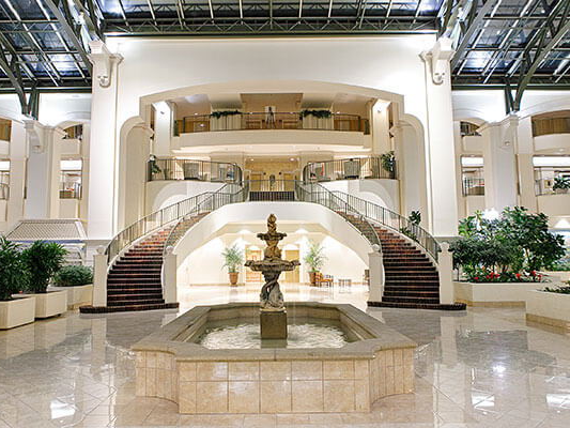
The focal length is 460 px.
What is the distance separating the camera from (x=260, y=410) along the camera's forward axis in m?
4.06

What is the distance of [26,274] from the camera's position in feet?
31.2

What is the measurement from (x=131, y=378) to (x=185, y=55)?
12.6 m

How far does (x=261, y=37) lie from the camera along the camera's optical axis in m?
15.2

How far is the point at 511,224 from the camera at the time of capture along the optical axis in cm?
1576

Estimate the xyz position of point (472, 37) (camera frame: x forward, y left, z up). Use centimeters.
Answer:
(1596, -649, 611)

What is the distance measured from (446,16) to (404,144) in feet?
19.3

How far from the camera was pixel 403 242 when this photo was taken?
624 inches

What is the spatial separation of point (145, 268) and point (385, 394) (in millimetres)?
10763

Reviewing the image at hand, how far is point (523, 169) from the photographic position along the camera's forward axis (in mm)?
21618

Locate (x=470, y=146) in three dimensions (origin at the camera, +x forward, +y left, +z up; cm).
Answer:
(2229, -896, 329)

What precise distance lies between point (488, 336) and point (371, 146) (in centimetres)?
1689

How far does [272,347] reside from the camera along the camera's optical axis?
584cm

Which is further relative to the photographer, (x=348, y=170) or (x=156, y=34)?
(x=348, y=170)

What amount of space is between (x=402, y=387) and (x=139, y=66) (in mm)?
14201

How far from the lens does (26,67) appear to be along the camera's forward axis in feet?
54.9

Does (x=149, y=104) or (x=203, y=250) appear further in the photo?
(x=203, y=250)

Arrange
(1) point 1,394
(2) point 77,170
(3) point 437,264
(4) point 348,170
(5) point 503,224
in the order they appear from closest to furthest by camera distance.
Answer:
(1) point 1,394
(3) point 437,264
(5) point 503,224
(4) point 348,170
(2) point 77,170

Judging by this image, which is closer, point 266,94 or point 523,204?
point 523,204

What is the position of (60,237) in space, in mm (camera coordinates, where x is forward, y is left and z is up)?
(15964, 7966, -815)

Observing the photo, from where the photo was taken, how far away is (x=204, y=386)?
160 inches

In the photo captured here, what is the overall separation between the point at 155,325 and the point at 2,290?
129 inches

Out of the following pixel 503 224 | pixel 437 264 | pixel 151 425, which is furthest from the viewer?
pixel 503 224
